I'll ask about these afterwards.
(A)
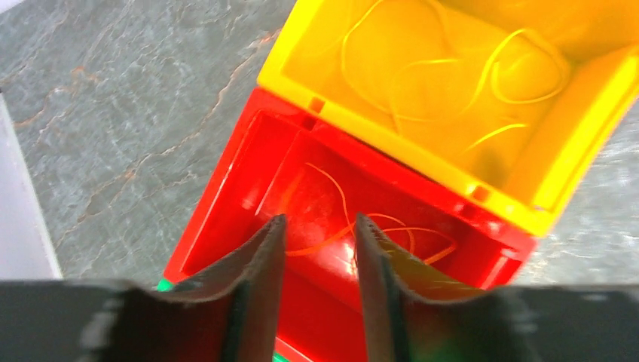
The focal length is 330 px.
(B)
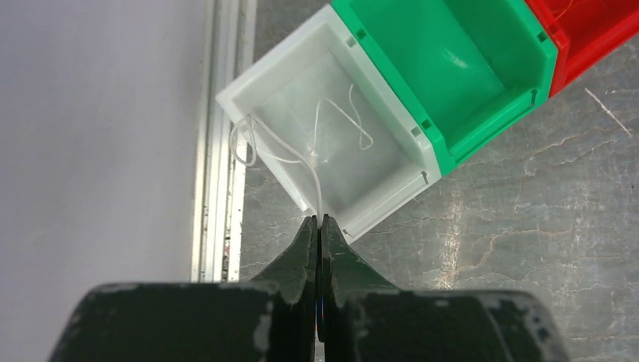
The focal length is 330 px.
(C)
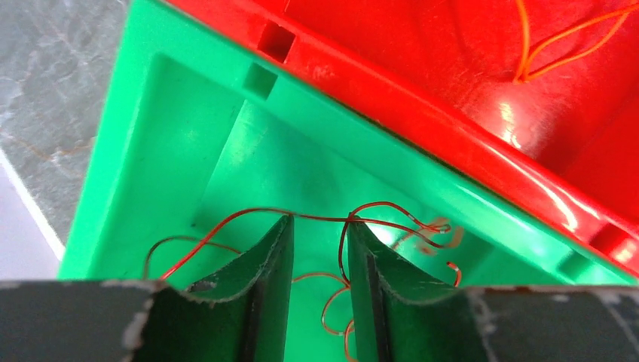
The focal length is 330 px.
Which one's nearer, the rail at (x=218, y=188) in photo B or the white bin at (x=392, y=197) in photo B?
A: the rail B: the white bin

B

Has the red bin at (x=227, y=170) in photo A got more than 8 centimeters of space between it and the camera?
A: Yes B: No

A

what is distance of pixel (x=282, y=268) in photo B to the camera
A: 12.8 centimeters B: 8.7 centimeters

B

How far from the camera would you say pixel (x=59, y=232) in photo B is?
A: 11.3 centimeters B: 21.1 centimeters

B

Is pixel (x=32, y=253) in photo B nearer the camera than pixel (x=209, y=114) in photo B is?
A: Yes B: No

A

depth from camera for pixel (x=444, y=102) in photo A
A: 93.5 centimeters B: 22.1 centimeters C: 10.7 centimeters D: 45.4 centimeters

B

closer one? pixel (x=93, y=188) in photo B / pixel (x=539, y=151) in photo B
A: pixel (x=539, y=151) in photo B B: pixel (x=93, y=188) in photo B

B

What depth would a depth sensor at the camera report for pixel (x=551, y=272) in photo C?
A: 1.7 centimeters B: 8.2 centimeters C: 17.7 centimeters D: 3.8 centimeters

B

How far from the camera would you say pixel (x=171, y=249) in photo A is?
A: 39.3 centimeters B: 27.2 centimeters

B

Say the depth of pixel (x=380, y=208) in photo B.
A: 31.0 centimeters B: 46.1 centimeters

A

